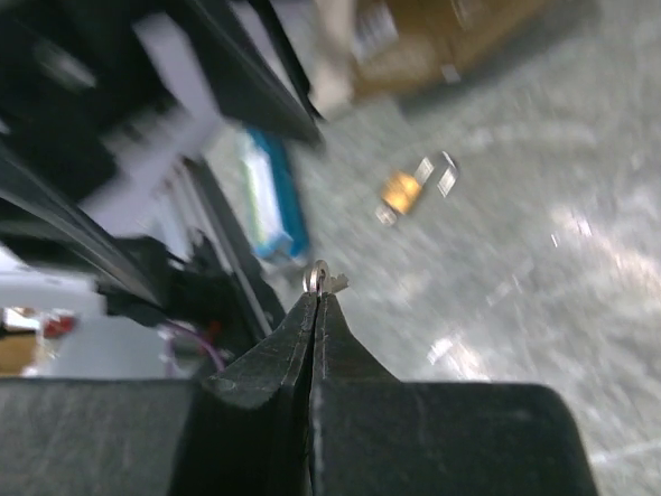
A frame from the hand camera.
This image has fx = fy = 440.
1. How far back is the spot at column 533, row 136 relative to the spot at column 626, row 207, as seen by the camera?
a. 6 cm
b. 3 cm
a. 6 cm
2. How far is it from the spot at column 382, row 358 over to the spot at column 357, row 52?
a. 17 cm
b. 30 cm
b. 30 cm
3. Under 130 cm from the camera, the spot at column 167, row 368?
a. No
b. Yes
b. Yes
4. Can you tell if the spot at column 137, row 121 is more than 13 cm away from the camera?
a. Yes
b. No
a. Yes
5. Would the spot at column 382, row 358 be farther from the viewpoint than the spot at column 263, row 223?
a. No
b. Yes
a. No
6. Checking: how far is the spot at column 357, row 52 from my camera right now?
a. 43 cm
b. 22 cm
a. 43 cm
